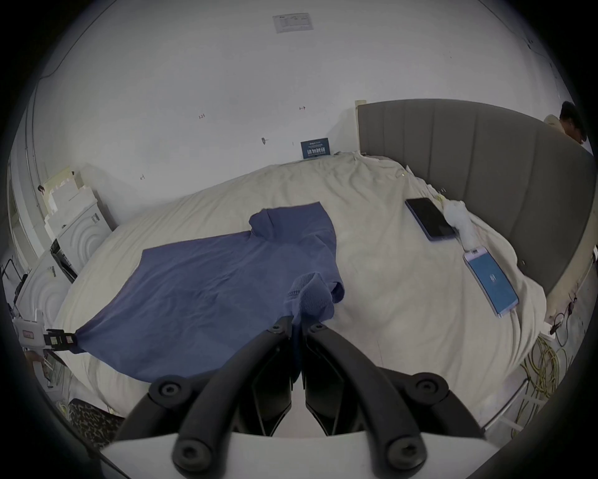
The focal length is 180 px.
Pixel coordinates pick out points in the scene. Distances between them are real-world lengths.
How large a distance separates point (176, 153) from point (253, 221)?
3.356 feet

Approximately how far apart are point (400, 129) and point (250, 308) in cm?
74.5

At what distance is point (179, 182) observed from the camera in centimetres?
103.7

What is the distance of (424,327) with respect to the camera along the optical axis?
0.196m

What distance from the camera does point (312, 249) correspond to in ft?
1.151

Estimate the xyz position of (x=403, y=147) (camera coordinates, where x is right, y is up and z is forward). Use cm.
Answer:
(39.2, 35.0, 53.3)

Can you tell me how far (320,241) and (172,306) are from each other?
345 millimetres

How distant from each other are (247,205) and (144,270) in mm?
417

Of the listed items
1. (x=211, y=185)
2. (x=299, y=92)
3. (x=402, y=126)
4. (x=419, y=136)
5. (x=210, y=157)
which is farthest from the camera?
(x=211, y=185)

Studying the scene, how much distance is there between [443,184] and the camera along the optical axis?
15.12 inches

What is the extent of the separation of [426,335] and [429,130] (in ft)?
1.776

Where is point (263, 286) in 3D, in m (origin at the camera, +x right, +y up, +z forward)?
(-0.063, -0.083, 0.305)

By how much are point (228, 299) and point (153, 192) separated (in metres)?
1.333

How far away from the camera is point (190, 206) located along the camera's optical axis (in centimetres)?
77.0

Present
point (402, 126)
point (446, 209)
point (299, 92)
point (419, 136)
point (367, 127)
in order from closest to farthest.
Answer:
point (446, 209), point (419, 136), point (402, 126), point (367, 127), point (299, 92)

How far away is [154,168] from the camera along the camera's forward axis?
93.4cm

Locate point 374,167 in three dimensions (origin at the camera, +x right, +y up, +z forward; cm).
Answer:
(30.7, 29.8, 64.7)

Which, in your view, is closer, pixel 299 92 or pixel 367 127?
pixel 367 127

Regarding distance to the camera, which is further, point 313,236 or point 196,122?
point 196,122

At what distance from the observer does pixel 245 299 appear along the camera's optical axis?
0.946 ft

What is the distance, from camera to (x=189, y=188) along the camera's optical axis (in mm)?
1077

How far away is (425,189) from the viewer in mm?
424

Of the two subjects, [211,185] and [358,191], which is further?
[211,185]
